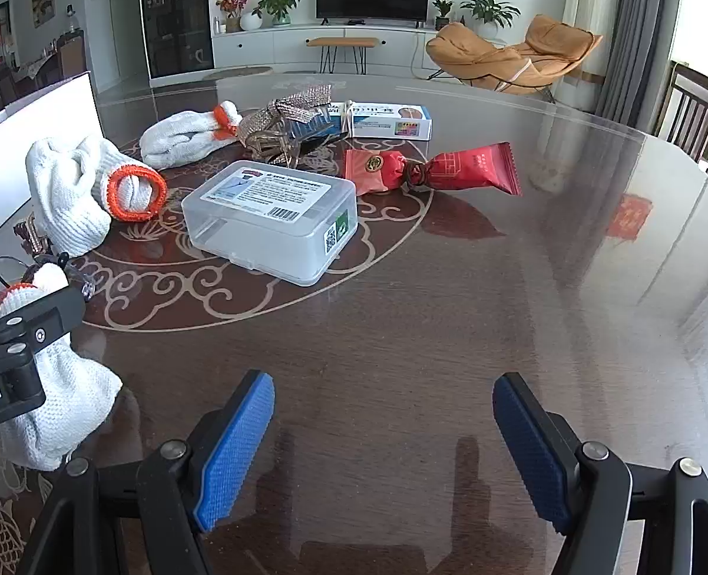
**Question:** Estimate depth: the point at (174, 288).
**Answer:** The camera is 18.9 centimetres from the point at (174, 288).

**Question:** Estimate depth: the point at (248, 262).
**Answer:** The camera is 19.7 centimetres from the point at (248, 262).

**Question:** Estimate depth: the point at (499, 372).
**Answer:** The camera is 15.4 centimetres from the point at (499, 372).

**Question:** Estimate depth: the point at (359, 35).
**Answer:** The camera is 245.1 centimetres from the point at (359, 35).

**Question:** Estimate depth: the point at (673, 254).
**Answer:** The camera is 21.4 centimetres from the point at (673, 254).

